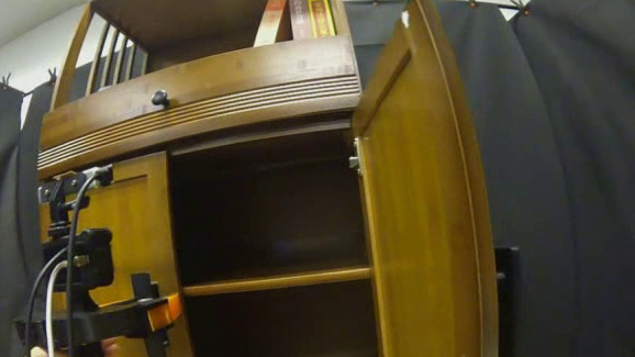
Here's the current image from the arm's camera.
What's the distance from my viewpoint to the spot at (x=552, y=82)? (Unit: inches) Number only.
45.9
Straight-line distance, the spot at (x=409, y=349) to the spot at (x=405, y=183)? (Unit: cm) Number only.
18.7
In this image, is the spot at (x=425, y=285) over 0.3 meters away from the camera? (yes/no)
no
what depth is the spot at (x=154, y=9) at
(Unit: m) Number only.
0.957
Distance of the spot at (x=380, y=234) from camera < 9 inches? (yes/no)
no
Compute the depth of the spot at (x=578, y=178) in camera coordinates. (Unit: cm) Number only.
105.3
